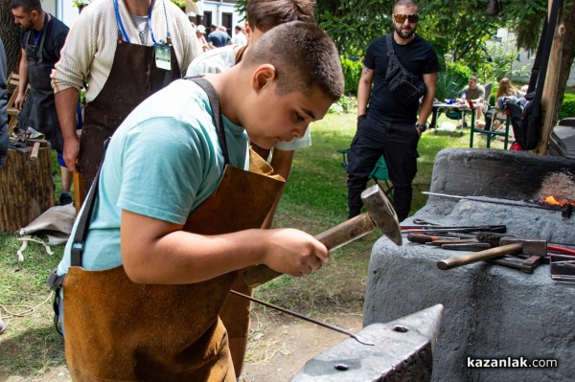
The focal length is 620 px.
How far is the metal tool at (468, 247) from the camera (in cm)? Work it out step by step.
Edge pixels: (441, 246), (490, 246)
Real span across the line of sight: about 22.0 cm
Span in the image = 490 - 441 = 49 px
Distance from the camera = focal length * real span / span in the image = 620 * 22.0 / 49 = 278.4 cm
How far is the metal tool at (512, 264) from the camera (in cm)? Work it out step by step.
Edge pixels: (487, 261), (541, 261)
Real span across the line of sight: about 22.4 cm
Span in the image = 541 - 487 = 54 px
Distance from the camera = focal length * real span / span in the image = 620 * 22.4 / 54 = 257.2 cm
